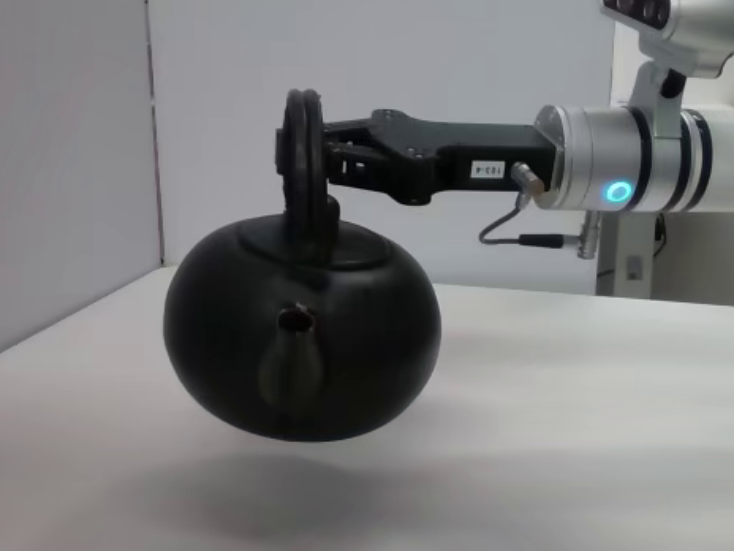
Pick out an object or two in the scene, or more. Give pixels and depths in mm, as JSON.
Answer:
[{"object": "arched handle", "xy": [306, 159], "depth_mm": 408}]

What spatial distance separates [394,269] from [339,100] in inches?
16.79

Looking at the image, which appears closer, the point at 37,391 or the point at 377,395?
the point at 377,395

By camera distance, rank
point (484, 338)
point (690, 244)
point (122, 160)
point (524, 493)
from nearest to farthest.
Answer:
point (524, 493), point (484, 338), point (122, 160), point (690, 244)

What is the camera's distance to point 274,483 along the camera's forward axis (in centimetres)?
49.8

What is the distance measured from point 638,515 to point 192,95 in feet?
1.82

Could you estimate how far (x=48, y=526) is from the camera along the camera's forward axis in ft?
1.52

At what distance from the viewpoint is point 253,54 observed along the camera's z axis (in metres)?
0.83

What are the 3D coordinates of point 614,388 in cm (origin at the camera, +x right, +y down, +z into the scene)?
(15.8, 7.2, 61.2)

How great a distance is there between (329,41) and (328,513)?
0.46m

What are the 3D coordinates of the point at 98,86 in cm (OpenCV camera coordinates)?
(-21.3, -15.1, 77.5)

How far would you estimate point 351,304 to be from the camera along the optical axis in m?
0.40

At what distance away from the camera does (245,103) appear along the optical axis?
84.2 cm

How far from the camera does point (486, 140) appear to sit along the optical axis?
49.2 centimetres

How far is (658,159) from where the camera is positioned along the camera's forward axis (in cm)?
48.4

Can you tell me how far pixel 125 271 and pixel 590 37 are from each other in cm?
43.4

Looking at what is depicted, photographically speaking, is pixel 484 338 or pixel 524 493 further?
pixel 484 338

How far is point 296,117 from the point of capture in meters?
0.41
